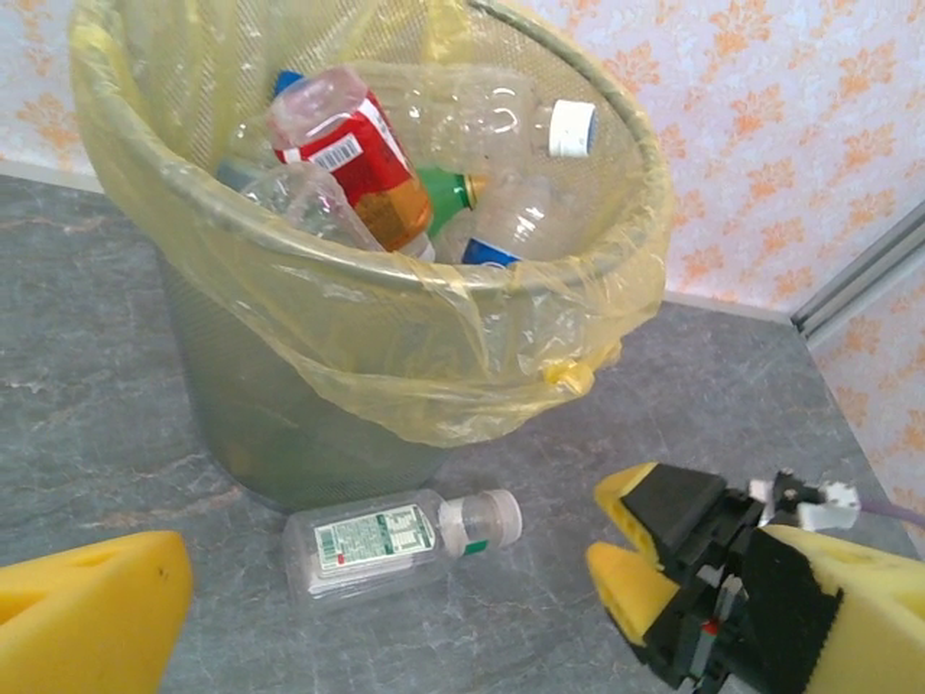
Question: In a frame centered on the white cap at (x=573, y=123) with image x pointing right, is the x coordinate of the labelled bottle at (x=354, y=553) positive or negative?
Answer: negative

Question: Using the usual image convention with the origin at the top-left corner, which has a greater row index: the white cap at (x=573, y=123) or the labelled bottle at (x=354, y=553)?
Answer: the labelled bottle

